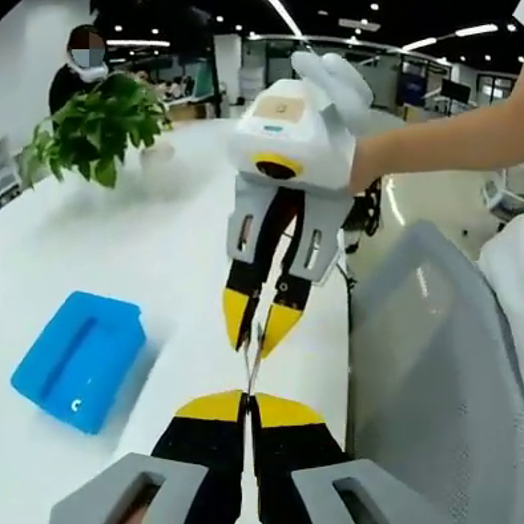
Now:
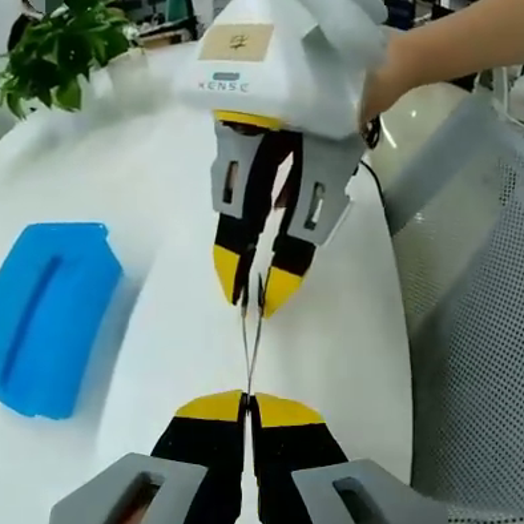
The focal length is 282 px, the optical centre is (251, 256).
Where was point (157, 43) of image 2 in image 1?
[184, 113]
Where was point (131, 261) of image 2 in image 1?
[154, 332]
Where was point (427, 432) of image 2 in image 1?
hidden
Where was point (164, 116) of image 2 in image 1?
[185, 206]
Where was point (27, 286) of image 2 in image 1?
[68, 336]
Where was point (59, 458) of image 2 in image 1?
[81, 462]
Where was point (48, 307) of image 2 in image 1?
[84, 355]
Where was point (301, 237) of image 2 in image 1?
moved
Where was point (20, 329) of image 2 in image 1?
[59, 366]
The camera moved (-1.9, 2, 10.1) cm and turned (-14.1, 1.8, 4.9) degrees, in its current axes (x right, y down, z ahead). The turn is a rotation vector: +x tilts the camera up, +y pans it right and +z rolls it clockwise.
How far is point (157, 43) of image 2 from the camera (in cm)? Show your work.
Match in image 1: (184, 113)
Lens distortion: too large to triangulate
Depth: about 148.4 cm
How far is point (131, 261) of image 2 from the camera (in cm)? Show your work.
Match in image 1: (154, 332)
Lens distortion: too large to triangulate
Depth: about 25.5 cm
